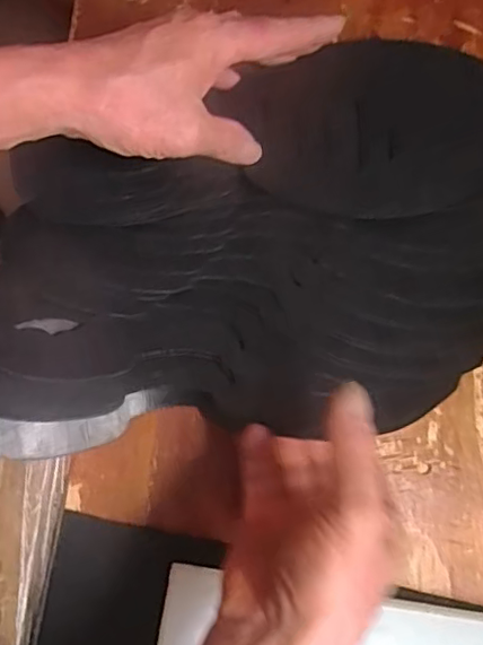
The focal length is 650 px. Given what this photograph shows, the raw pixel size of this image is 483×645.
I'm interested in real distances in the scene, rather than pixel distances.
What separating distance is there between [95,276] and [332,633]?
0.216 m

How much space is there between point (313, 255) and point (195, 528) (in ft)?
0.573

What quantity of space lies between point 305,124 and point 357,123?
0.031 metres

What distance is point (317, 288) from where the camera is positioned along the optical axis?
1.280 feet

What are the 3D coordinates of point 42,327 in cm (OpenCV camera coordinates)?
(-11.0, 0.3, 34.8)

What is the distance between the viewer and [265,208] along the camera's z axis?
39.0cm

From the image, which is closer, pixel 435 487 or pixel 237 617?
pixel 237 617

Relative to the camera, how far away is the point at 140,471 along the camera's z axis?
38.1 centimetres

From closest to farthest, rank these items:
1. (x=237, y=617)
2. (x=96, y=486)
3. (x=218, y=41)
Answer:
(x=237, y=617) < (x=218, y=41) < (x=96, y=486)

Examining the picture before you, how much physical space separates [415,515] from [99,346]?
0.216 meters

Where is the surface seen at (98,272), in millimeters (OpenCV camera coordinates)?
(-82, -28, 365)

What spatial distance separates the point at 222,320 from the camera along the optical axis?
1.245 ft

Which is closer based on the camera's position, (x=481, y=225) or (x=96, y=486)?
(x=96, y=486)

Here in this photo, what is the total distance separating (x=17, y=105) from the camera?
0.982 ft

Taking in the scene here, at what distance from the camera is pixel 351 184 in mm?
395

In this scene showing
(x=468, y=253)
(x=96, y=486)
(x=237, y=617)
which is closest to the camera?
(x=237, y=617)

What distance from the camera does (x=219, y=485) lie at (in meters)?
0.385

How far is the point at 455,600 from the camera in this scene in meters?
0.402

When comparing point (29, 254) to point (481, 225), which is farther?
point (481, 225)

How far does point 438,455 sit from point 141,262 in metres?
0.215

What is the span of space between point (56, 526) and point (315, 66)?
1.047 feet

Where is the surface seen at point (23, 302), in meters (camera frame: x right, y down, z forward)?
(-0.121, -0.011, 0.347)

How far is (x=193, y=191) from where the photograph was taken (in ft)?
1.250
